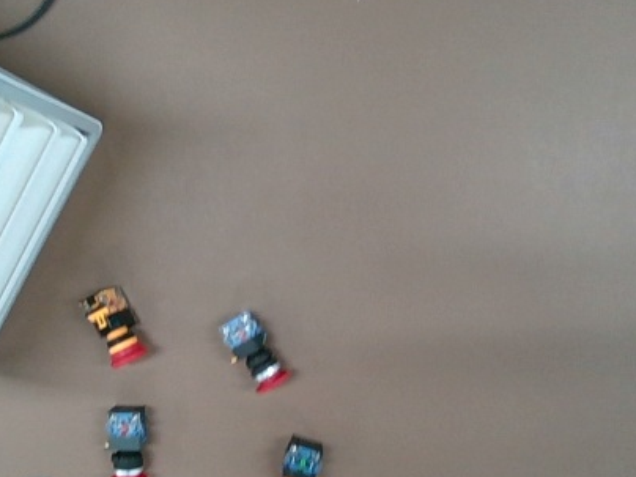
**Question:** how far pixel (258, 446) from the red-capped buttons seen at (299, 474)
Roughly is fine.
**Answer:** 5 cm

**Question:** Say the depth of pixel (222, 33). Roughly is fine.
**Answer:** 59 cm

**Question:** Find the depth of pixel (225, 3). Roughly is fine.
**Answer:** 59 cm

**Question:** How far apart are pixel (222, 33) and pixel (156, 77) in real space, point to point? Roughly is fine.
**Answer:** 8 cm

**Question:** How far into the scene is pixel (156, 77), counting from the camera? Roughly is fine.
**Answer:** 59 cm

